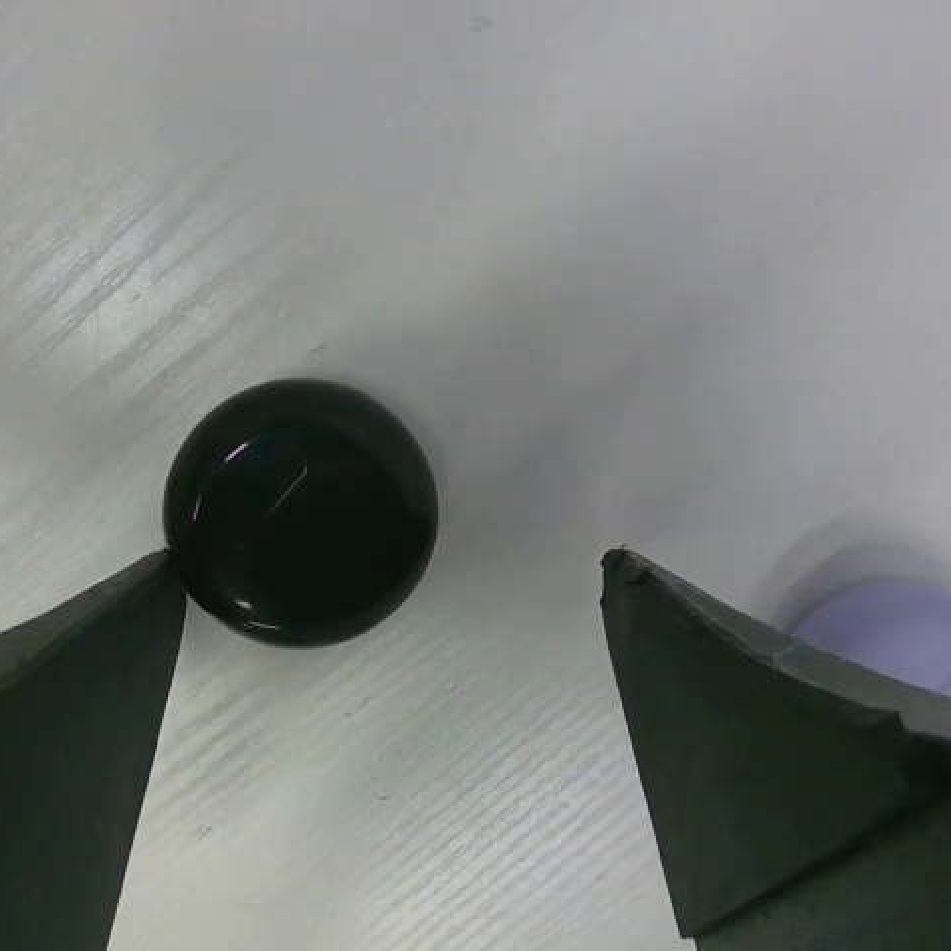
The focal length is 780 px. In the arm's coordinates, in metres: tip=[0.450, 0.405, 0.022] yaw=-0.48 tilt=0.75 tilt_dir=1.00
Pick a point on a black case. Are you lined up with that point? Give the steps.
Black case: at (300, 512)
Going straight down, the gripper lands at: (392, 565)
Offset right in the image ≈ -0.017 m
Offset up in the image ≈ 0.013 m
Image right, in the arm's axes = (cos(yaw), sin(yaw)) = (cos(-0.48), sin(-0.48)) = (0.887, -0.462)
Image up, in the arm's axes = (-sin(yaw), cos(yaw)) = (0.462, 0.887)
Move = offset right × image right + offset up × image up = -0.017 × (0.887, -0.462) + 0.013 × (0.462, 0.887) = (-0.009, 0.019) m
Target = tip + move = (0.450, 0.405) + (-0.009, 0.019) = (0.441, 0.424) m
Distance to move = √((-0.009)² + 0.019²) = 0.021 m
Lined up (within 0.02 m)? 0.021 ≥ 0.02, so no
